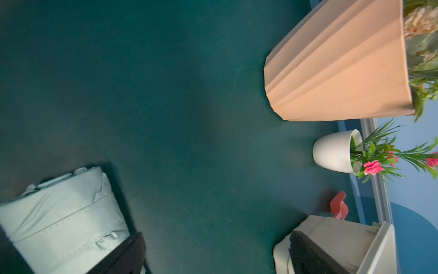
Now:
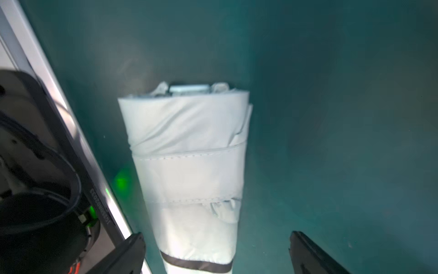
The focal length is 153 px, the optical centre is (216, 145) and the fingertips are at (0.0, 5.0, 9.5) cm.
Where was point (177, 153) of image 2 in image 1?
[54, 223]
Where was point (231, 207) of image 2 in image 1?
[113, 237]
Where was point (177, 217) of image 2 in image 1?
[72, 268]
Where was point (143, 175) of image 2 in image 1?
[29, 254]
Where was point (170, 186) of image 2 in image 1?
[57, 248]
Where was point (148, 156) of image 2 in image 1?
[29, 237]
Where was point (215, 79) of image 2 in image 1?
[78, 166]
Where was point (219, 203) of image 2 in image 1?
[102, 239]
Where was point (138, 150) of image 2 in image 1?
[17, 236]
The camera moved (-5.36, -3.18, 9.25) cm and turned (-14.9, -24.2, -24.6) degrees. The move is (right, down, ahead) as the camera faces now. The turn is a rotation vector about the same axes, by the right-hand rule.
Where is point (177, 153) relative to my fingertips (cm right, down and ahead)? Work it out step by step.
Same point in image 1: (54, 223)
Lens distortion: small, but non-square pixels can throw off triangulation
Depth ≈ 8.1 cm
Right of the camera = (x - centre x) · depth / focal length = (177 - 216) · 8.1 / 153 = -2.1 cm
Down from the camera = (y - centre y) · depth / focal length = (153 - 145) · 8.1 / 153 = 0.4 cm
Offset = (right, down, depth) - fingertips = (-2.1, 0.4, 8.1) - (0.0, 5.0, 9.5) = (-2.1, -4.6, -1.4) cm
If I closed now, would that point be between the fingertips? no
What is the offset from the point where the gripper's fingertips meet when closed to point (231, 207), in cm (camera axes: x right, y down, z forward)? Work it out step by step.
Same point in image 1: (113, 237)
Lens distortion: small
Without the rotation = (113, 237) rotated by (14.9, 24.2, 24.6) degrees = (179, 153)
Parallax in y = 153 - 207 = -54 px
Pixels from centre = 153 - 145 = 8 px
Depth = (focal length · move down - pixels from centre · move ahead) / parallax = (153 · (-3.18) - 8 · 9.25) / (-54) = (-486.54 - 74) / (-54) = -560.54 / (-54) = 10.4 cm
Right of the camera ≈ 1.0 cm
Down from the camera ≈ 3.9 cm
Offset = (right, down, depth) - fingertips = (1.0, 3.9, 10.4) - (0.0, 5.0, 9.5) = (1.0, -1.1, 0.9) cm
If I closed now, would that point be between the fingertips? maybe
